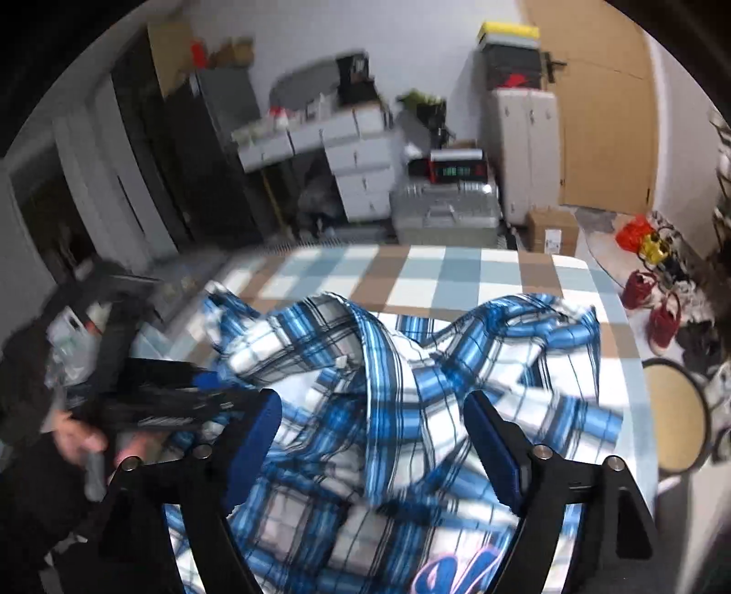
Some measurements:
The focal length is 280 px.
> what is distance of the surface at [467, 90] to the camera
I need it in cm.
112 centimeters
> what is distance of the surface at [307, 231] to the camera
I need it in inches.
66 inches
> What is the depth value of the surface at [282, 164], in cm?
168 centimeters
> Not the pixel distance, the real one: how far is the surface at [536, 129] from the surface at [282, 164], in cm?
159 centimeters
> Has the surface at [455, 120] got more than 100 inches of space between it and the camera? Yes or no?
No
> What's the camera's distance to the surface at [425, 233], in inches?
44 inches
